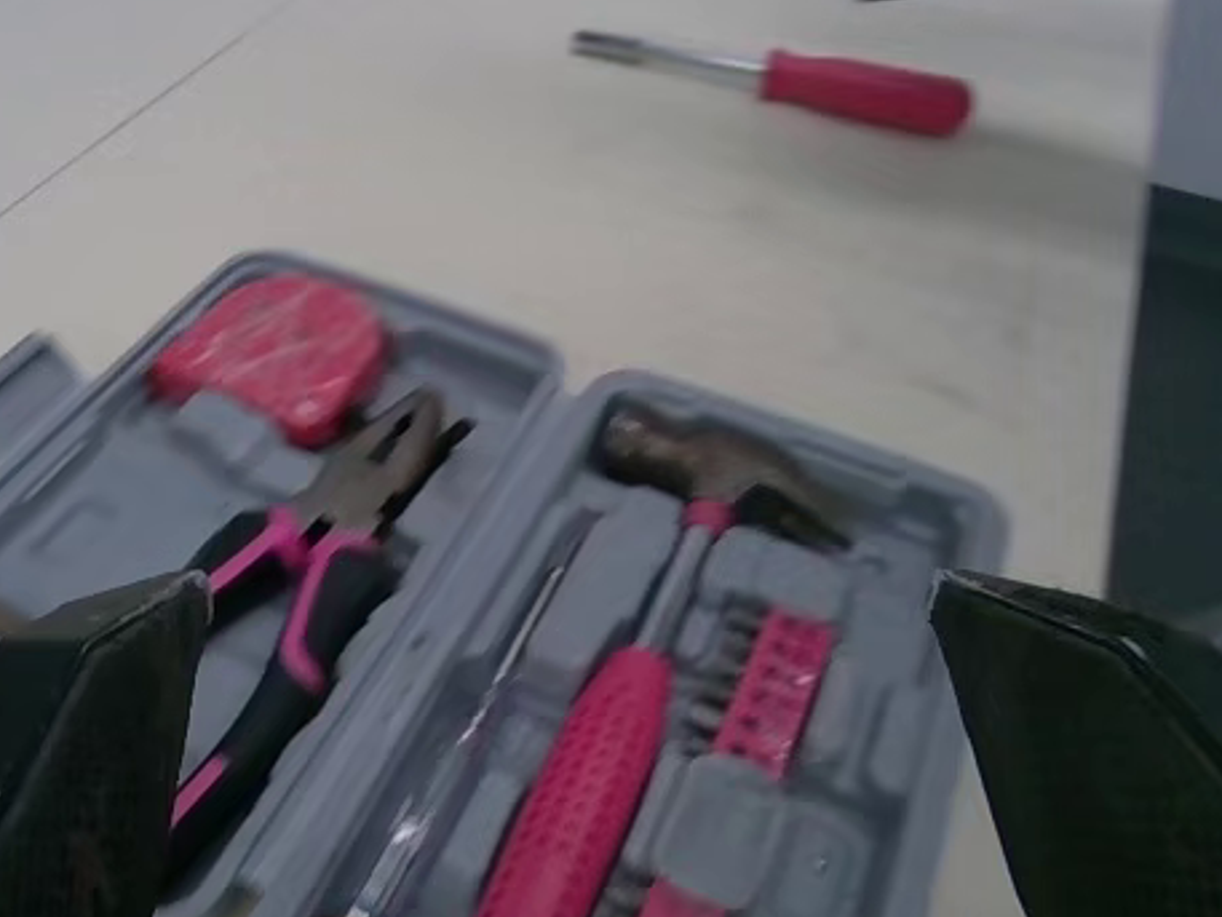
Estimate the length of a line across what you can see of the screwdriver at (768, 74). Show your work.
Real span ~ 17.7 cm
Endpoints: (573, 38), (970, 112)
Span in the image = sqrt((970 - 573)**2 + (112 - 38)**2) = 404 px
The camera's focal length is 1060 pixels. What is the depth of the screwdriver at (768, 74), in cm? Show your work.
Depth = focal length * real span / span in the image = 1060 * 17.7 / 404 = 46.4 cm
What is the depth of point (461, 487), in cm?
28.0
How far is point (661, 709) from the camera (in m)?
0.24
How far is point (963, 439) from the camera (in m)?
0.33
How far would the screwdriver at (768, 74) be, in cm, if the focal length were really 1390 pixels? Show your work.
Depth = focal length * real span / span in the image = 1390 * 17.7 / 404 = 60.9 cm
